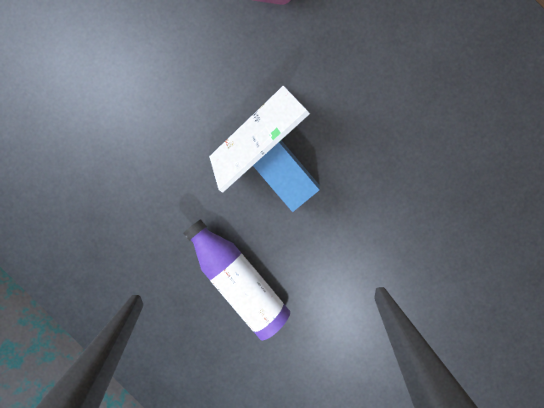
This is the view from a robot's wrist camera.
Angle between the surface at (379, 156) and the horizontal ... 0 degrees
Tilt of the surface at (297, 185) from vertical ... 90 degrees
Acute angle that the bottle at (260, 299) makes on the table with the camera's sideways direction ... 50 degrees
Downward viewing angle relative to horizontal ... 76 degrees
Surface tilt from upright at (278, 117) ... 40 degrees
